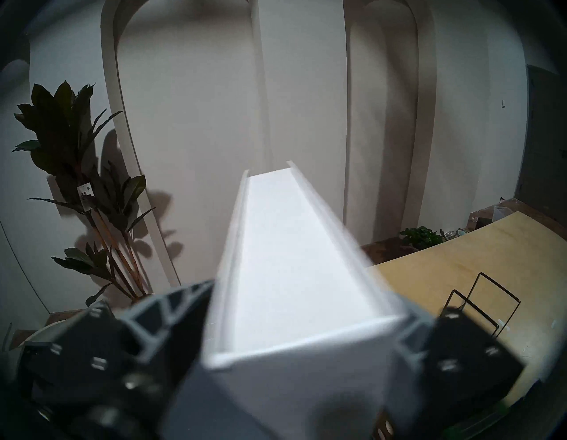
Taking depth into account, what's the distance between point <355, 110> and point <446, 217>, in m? about 1.40 m
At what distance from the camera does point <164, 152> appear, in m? about 1.26 m
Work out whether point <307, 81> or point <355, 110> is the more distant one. point <355, 110>
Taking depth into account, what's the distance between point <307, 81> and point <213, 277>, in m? about 1.54 m
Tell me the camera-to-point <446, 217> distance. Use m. about 1.93 m
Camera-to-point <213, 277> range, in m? about 1.73 m
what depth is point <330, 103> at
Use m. about 1.22 m
